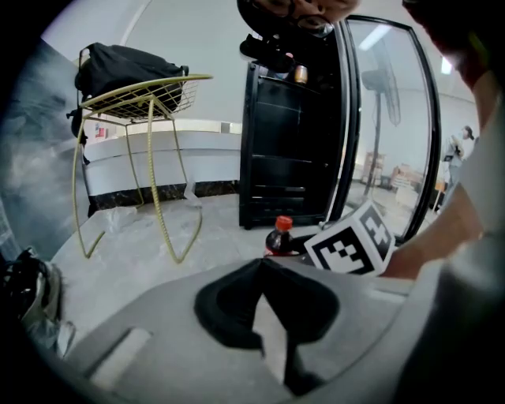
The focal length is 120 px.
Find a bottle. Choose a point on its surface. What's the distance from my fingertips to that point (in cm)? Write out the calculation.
Where the fingertips would meet: pixel (264, 254), depth ≈ 11.0 cm
Bottle: pixel (279, 240), depth ≈ 22.4 cm
Forward = object depth - fingertip depth = 22.4 - 11.0 = 11.4 cm
Right of the fingertips ≈ 3.8 cm
Down from the fingertips ≈ 2.5 cm
Total distance = sqrt(forward^2 + right^2 + down^2) = sqrt(11.4^2 + 3.8^2 + 2.5^2) = 12.3 cm
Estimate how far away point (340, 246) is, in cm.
8.7
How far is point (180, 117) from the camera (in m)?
0.622
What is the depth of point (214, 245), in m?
0.349
